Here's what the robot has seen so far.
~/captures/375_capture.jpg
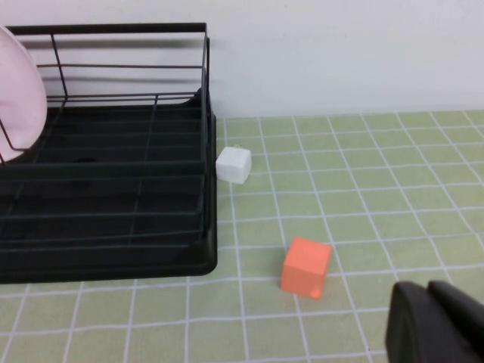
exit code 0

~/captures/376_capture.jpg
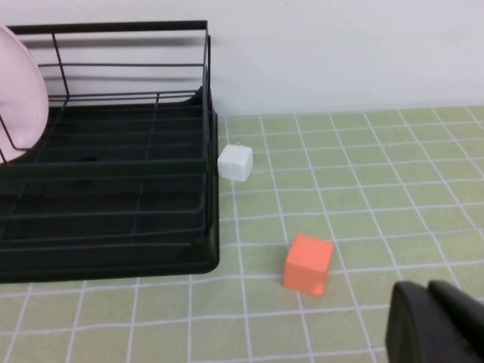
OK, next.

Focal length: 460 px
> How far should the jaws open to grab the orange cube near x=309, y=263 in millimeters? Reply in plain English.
Something like 36 mm.
